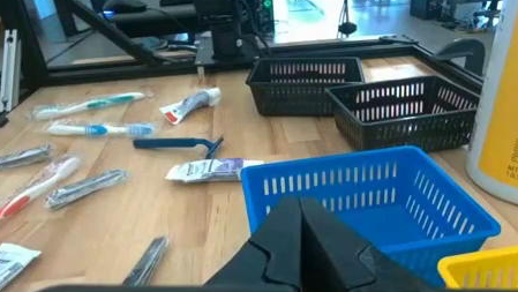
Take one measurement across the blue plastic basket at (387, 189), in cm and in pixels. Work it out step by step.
Actual size ≈ 17.1 cm
Edges: (254, 166), (492, 235)
Size in pixels = √((492 − 254)² + (235 − 166)²) = 248 px
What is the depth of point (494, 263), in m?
0.207
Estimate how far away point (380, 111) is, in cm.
48.6
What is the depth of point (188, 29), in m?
1.000
